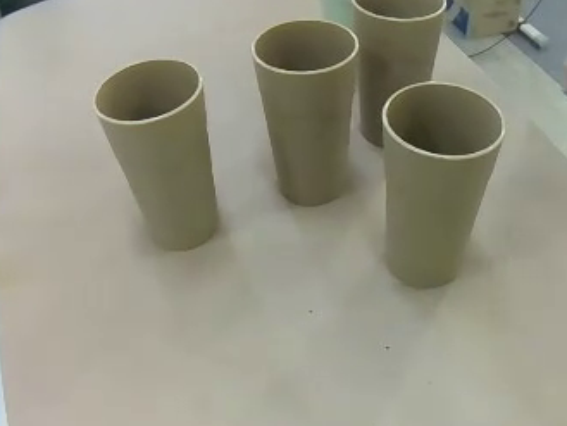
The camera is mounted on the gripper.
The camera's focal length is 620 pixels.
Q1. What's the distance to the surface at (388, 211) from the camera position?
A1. approx. 19 in

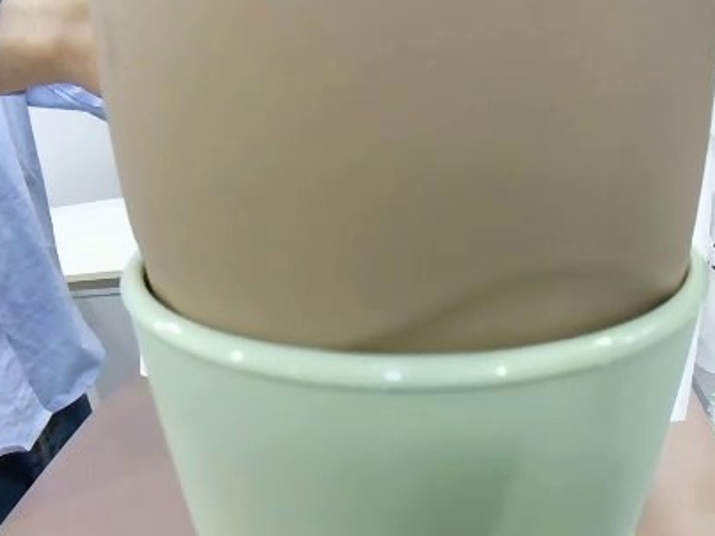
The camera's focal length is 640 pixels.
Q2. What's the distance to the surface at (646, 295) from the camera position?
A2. approx. 3 in

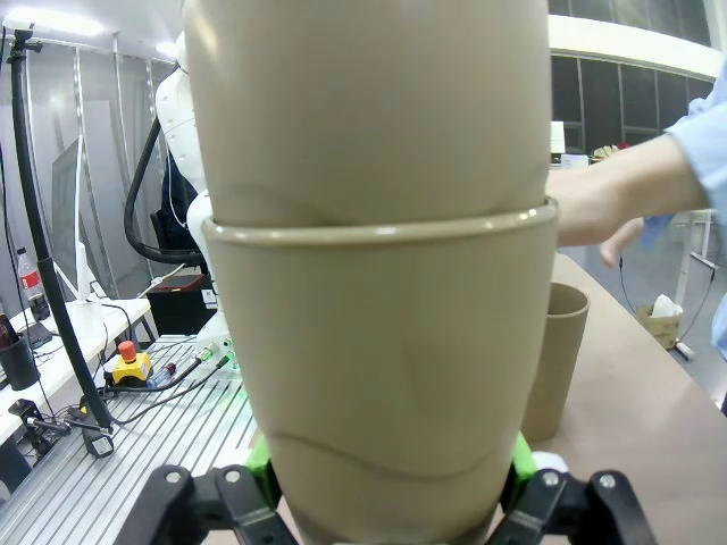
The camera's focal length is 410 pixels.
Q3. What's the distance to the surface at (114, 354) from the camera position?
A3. approx. 36 in

